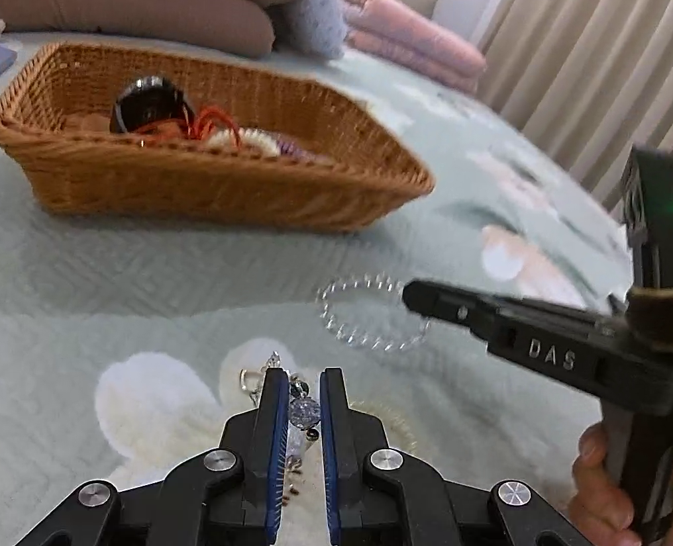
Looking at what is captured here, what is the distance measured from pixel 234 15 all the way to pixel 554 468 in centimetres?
70.1

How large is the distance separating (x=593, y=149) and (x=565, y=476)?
180.9 centimetres

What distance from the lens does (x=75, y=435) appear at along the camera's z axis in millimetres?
122

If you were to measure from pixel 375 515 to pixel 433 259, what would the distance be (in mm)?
277

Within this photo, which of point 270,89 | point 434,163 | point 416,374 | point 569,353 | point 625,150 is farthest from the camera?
point 625,150

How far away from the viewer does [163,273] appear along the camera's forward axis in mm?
201

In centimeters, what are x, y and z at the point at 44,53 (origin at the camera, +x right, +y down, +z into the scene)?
(-20.6, -16.0, 20.6)

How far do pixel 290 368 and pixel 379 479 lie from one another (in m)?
0.122

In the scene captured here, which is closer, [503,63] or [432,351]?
[432,351]

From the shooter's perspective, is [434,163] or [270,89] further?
[434,163]

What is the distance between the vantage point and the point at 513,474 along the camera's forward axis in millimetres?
197

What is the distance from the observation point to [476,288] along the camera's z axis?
12.86 inches

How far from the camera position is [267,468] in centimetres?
7.8

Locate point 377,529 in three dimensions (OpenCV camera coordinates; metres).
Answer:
(0.009, 0.049, 0.068)

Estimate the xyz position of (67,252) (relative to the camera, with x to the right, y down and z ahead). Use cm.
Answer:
(-14.0, -1.1, 18.1)

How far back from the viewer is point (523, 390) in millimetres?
255

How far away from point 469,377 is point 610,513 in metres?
0.126

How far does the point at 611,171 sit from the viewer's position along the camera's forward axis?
4.862 ft

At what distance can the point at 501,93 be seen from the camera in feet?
6.426

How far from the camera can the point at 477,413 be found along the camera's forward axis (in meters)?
0.223

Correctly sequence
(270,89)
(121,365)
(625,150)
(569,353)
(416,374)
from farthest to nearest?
1. (625,150)
2. (270,89)
3. (416,374)
4. (121,365)
5. (569,353)

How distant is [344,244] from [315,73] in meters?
0.511
